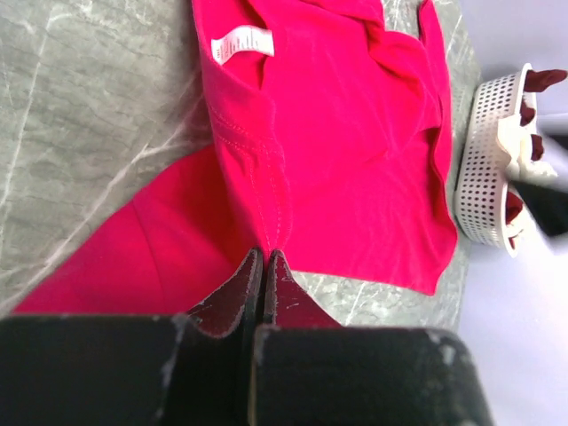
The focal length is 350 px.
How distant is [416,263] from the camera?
50.4 cm

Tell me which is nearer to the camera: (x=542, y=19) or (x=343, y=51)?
(x=343, y=51)

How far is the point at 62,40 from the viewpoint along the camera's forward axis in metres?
0.167

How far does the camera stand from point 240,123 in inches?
6.84

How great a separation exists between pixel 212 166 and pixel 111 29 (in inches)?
3.56

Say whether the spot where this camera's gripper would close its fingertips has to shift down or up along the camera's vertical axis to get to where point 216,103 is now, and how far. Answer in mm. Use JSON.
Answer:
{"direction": "up", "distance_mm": 76}

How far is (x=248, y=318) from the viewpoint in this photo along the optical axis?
7.7 cm

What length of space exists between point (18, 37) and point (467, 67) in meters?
0.710

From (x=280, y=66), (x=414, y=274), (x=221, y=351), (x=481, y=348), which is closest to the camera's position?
(x=221, y=351)

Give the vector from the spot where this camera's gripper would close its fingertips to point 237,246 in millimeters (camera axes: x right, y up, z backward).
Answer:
(-23, -2, -73)

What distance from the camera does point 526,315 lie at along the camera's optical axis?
695 millimetres

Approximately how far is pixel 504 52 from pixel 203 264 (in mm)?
743

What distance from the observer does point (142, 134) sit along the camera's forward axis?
0.656ft

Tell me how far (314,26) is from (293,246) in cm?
19.1

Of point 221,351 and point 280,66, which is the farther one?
point 280,66

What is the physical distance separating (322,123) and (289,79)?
0.049 meters

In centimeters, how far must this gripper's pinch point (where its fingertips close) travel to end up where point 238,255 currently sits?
7.7

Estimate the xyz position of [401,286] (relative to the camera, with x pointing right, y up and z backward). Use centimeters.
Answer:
(16.7, -10.0, -48.7)

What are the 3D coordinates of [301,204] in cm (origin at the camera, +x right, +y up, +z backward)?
(1.6, 0.9, -30.8)

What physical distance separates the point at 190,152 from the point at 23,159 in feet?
0.295

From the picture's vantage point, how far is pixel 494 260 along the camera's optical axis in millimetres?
759

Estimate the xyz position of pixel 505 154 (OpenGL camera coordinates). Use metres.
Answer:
(0.378, 0.103, -0.583)

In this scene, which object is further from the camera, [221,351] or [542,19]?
[542,19]

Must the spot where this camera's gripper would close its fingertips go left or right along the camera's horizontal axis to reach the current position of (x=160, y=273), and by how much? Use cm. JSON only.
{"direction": "left", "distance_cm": 6.5}

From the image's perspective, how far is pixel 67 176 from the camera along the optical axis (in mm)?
173

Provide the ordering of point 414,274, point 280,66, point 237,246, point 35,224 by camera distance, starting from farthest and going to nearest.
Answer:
1. point 414,274
2. point 280,66
3. point 237,246
4. point 35,224

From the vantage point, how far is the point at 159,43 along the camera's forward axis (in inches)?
8.00
